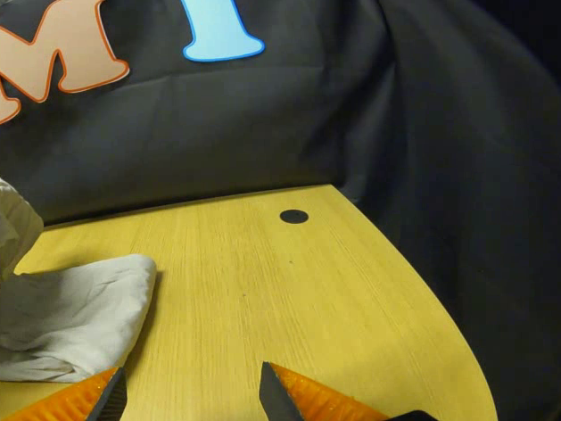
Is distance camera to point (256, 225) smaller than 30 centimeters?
No.

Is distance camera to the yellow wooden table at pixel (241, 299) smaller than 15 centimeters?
No.

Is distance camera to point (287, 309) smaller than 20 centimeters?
No.

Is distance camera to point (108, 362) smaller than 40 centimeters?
Yes.

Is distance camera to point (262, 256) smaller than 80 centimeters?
Yes.

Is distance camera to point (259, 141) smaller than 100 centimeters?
Yes.

